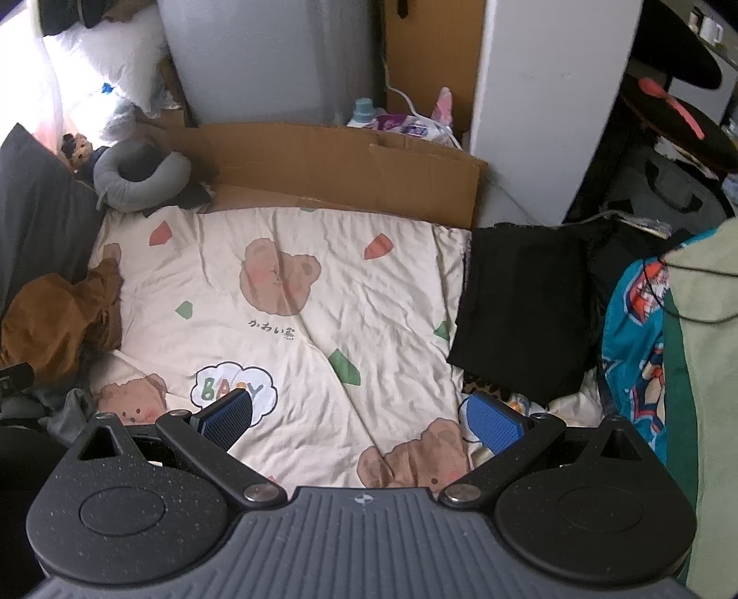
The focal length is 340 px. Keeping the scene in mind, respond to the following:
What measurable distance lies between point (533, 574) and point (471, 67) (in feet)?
3.079

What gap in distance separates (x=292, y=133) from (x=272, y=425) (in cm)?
60.3

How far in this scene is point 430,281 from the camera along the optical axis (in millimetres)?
655

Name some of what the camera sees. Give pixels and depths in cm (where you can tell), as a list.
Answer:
- cream bear-print blanket (286, 300): 65.8 cm
- crumpled brown garment (55, 322)
- green garment (705, 368)
- folded black garment (521, 303): 53.5 cm

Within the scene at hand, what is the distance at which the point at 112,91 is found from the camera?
0.687 metres

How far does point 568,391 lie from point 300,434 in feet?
1.509

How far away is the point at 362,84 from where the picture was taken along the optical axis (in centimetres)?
73.1

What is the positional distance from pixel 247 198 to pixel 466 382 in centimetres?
71.0

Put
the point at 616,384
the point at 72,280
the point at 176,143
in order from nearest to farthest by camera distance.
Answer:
1. the point at 616,384
2. the point at 72,280
3. the point at 176,143

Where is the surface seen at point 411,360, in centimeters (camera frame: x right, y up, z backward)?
(7.9, -8.4, -57.9)

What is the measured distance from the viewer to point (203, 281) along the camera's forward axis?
27.29 inches

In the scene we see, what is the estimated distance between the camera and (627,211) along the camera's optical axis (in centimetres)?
63.7

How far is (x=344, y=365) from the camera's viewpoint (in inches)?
23.02

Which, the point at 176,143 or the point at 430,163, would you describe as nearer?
the point at 430,163

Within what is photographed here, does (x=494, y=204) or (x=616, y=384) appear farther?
(x=494, y=204)

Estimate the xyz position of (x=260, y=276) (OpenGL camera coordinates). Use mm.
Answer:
(-217, 72, -691)

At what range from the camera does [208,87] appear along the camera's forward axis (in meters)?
0.649

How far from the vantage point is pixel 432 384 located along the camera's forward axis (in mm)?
551
